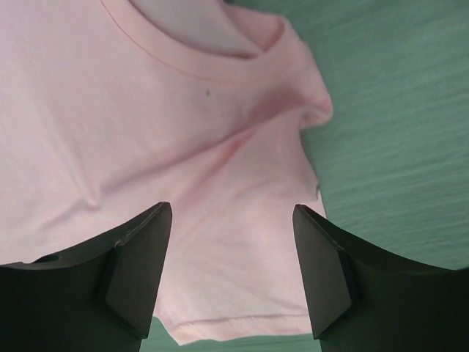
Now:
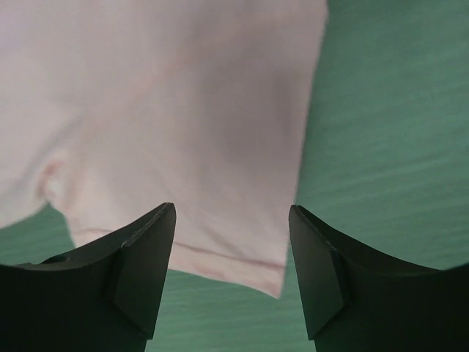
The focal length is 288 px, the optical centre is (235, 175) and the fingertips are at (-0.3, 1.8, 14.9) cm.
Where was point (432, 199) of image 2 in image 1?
[436, 197]
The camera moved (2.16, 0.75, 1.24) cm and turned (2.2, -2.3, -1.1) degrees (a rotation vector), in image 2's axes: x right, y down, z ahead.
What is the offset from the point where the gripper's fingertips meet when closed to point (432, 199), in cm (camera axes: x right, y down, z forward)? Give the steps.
In image 1: (436, 197)
Lens distortion: small
Corrected for the turn = (436, 197) rotated by (-2.2, 2.3, 1.1) degrees = (454, 213)
Shift in x = 454 − 432 = 22 px
Pixels from centre = 454 − 235 = 219 px
Depth = (focal length × move right − pixels from centre × move ahead) ÷ shift = (288 × 2.16 − 219 × 1.24) ÷ 22 = (622.08 − 271.56) ÷ 22 = 350.52 ÷ 22 = 15.9 cm
Right of the camera = (x − centre x) × depth ÷ focal length = (432 − 235) × 15.9 ÷ 288 = 10.9 cm
Down from the camera = (y − centre y) × depth ÷ focal length = (199 − 175) × 15.9 ÷ 288 = 1.3 cm
Offset = (right, down, depth) − fingertips = (10.9, 1.3, 15.9) − (-0.3, 1.8, 14.9) = (11.2, -0.5, 1.0) cm
Between the fingers? no
